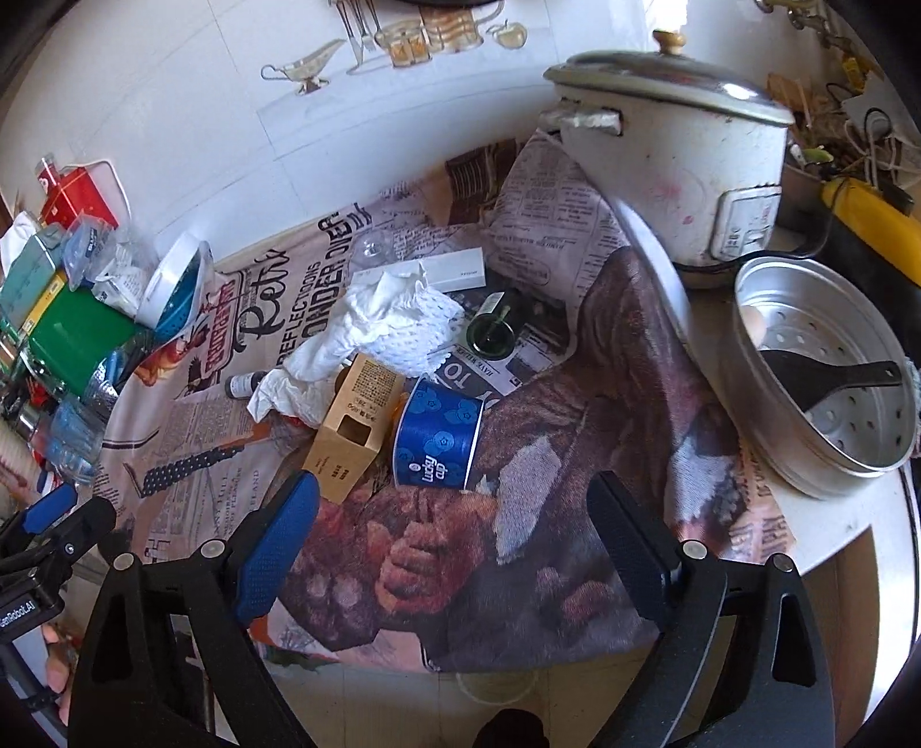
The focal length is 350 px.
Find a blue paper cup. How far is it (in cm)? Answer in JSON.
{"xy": [438, 441], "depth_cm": 19.8}
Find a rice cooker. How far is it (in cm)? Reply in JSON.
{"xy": [674, 167], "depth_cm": 19.0}
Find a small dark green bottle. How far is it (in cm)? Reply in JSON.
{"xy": [490, 334], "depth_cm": 26.8}
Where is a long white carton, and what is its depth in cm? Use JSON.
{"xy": [444, 274], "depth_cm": 35.8}
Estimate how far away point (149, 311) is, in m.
0.410
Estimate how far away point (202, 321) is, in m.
0.505
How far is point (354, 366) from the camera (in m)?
0.233
